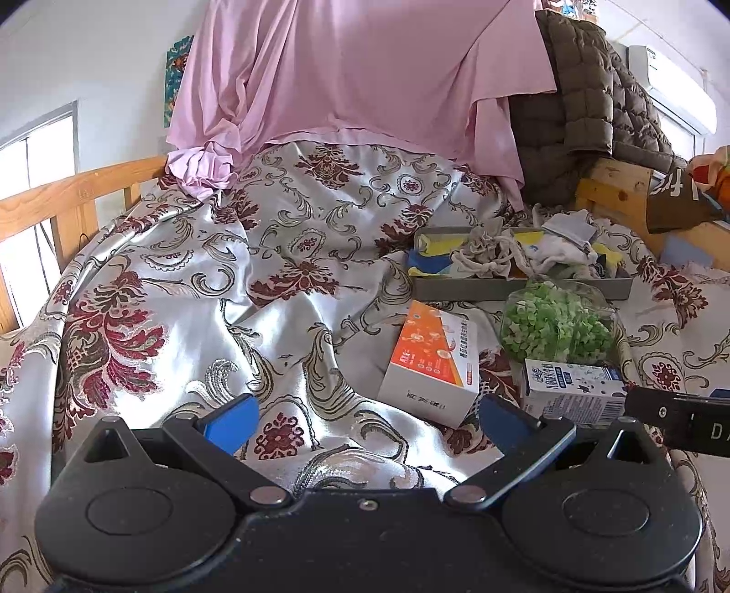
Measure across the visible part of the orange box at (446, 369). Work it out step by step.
Physical size ≈ 7.7 cm
Edges: (393, 350), (479, 381)
Size in pixels = sqrt((479 - 393)^2 + (381 - 350)^2) = 91 px
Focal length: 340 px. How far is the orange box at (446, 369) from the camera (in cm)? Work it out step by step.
Distance = focal length * physical size / size in pixels = 340 * 7.7 / 91 = 28.8 cm
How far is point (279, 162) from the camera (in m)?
0.756
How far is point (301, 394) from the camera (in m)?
0.258
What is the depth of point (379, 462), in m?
0.174
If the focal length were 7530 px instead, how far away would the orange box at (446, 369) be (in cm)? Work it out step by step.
Distance = focal length * physical size / size in pixels = 7530 * 7.7 / 91 = 637.2 cm
